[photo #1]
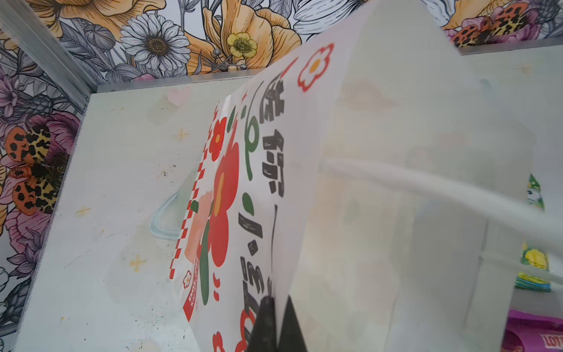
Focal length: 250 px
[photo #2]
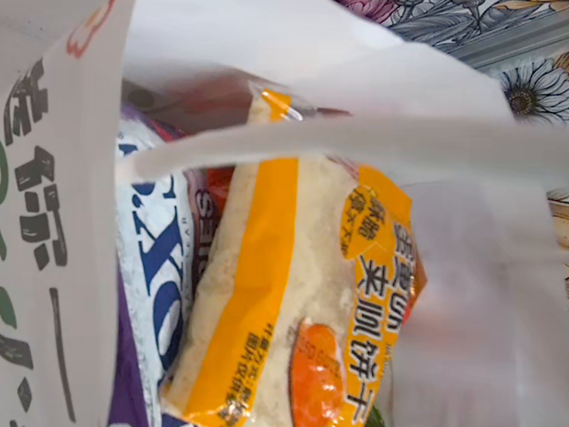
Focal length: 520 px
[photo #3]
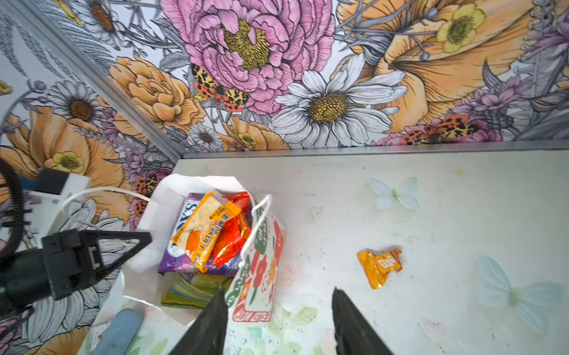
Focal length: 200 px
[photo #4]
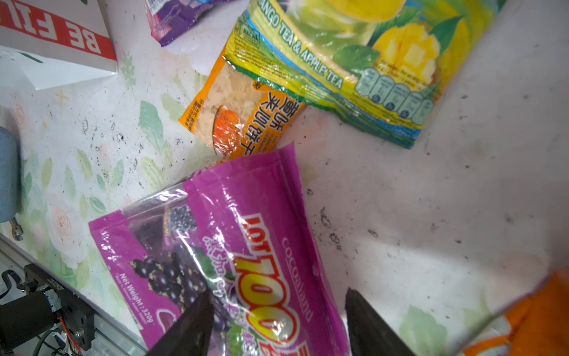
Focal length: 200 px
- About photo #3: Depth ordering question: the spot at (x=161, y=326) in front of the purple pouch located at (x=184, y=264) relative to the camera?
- nope
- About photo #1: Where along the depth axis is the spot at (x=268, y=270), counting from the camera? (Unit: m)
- It's 0.094 m away.
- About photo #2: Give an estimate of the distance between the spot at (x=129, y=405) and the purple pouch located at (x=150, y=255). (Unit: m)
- That's roughly 0.034 m.
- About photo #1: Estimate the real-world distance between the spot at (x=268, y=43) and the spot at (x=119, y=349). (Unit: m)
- That's roughly 0.536 m.
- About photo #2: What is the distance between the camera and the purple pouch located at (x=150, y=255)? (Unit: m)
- The depth is 0.130 m.
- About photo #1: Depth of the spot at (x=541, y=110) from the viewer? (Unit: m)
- Maybe 0.472 m.
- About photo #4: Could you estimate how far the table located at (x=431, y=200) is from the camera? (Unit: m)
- About 0.123 m.
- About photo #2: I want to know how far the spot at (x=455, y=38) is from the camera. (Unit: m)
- Somewhere near 0.867 m.
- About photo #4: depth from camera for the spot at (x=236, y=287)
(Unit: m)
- Depth: 0.091 m.
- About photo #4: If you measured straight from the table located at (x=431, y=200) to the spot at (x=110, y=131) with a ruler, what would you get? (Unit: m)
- Roughly 0.320 m in a straight line.
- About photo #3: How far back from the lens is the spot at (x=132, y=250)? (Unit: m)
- The depth is 0.287 m.
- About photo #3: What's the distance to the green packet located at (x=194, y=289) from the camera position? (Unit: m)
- Its depth is about 0.312 m.
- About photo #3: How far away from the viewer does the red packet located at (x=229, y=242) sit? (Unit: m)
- Close to 0.288 m.
